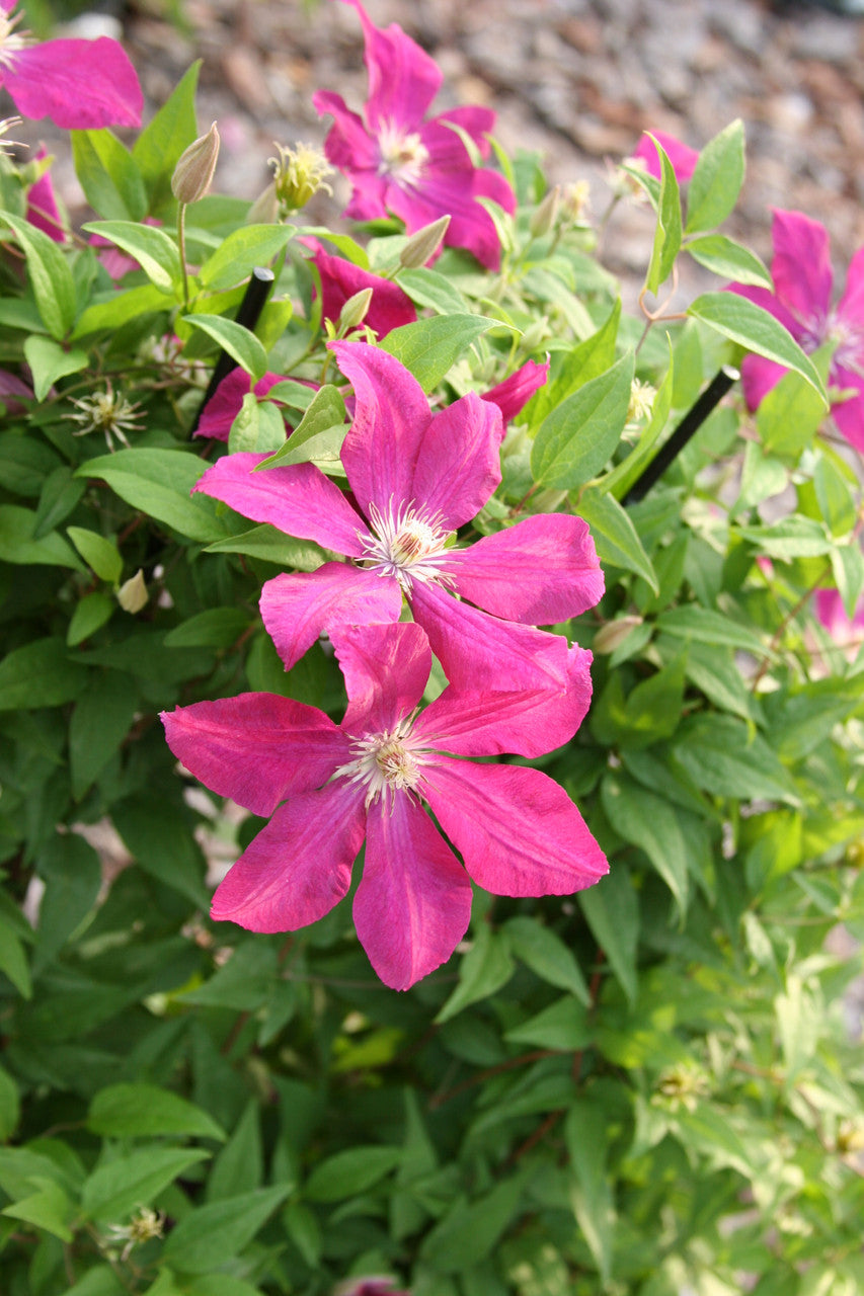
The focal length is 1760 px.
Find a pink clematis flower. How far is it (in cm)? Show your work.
Position in the image: (384, 806)
Opposite edges: (170, 744), (606, 869)
Size in pixels = √((606 - 170)² + (869 - 744)²) = 454 px
Physical size ≈ 12.4 cm
Distance = focal length · physical size / size in pixels = 1760 · 12.4 / 454 = 48.1 cm
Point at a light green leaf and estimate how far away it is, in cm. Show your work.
Position in the image: (582, 429)
Opposite edges: (543, 485), (632, 352)
Size in pixels = √((632 - 543)² + (485 - 352)²) = 160 px
Physical size ≈ 4.7 cm
Distance = focal length · physical size / size in pixels = 1760 · 4.7 / 160 = 51.7 cm
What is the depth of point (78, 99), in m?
0.559
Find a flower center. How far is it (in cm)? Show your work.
Position in the image: (405, 545)
Opposite edges: (370, 519), (445, 574)
Size in pixels = √((445 - 370)² + (574 - 519)²) = 93 px
Physical size ≈ 2.6 cm
Distance = focal length · physical size / size in pixels = 1760 · 2.6 / 93 = 49.2 cm
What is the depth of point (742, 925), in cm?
69.0
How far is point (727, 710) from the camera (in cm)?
63.1
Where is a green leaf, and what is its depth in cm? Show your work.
Position in the image: (664, 226)
Opposite edges: (655, 295), (664, 149)
Size in pixels = √((664 - 655)² + (295 - 149)²) = 146 px
Physical size ≈ 4.3 cm
Distance = focal length · physical size / size in pixels = 1760 · 4.3 / 146 = 51.8 cm
